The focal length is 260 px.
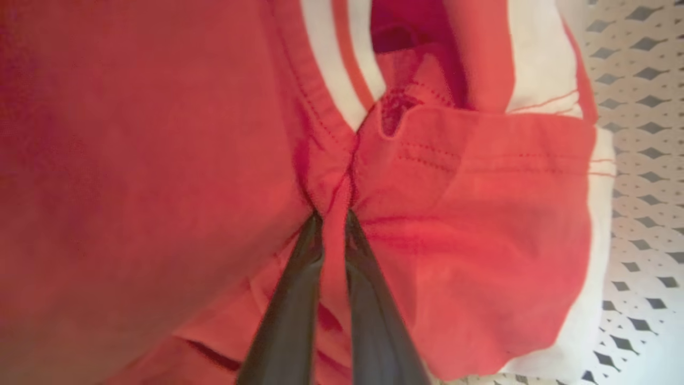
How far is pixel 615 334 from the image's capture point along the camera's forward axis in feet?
0.416

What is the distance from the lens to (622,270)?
134 mm

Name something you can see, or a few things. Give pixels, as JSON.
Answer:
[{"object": "red clothing", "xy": [160, 160]}, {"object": "basket", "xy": [641, 160]}]

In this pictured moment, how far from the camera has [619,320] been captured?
12.9cm
